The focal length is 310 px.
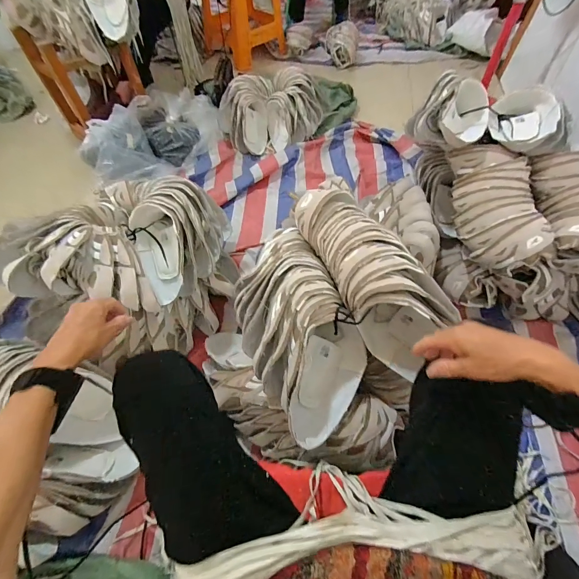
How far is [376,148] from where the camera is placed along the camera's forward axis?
51.46 inches

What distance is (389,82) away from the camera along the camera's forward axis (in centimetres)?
168.8

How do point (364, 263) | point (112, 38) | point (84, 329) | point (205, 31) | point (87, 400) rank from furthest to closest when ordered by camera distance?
point (205, 31) → point (112, 38) → point (87, 400) → point (364, 263) → point (84, 329)

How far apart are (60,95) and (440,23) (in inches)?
78.15

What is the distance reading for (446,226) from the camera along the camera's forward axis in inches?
35.02

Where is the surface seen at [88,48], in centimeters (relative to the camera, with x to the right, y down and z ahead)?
(-71.4, -85.5, 108.5)

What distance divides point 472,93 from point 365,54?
1.276m

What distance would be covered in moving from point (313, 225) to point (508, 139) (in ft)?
1.998

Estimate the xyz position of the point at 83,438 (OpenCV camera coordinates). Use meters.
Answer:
(-0.434, 0.314, 0.645)

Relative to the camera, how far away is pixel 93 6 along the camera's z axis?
1043 millimetres

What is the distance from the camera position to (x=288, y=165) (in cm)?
122.2

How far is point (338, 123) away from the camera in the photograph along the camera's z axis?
4.440 ft

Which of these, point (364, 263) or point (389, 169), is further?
point (389, 169)

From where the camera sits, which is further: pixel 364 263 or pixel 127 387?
pixel 364 263

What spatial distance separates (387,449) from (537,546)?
344 mm

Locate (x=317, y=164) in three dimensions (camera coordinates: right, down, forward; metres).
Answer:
(0.112, -0.500, 1.229)

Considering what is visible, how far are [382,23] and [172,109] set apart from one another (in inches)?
60.26

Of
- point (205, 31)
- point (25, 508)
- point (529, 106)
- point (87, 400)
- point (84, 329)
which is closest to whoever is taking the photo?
point (25, 508)

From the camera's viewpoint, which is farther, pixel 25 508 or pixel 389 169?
pixel 389 169

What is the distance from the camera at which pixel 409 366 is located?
1.935 ft

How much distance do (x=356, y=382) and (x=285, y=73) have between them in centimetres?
136.4

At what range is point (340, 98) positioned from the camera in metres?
1.474

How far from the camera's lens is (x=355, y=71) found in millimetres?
1712
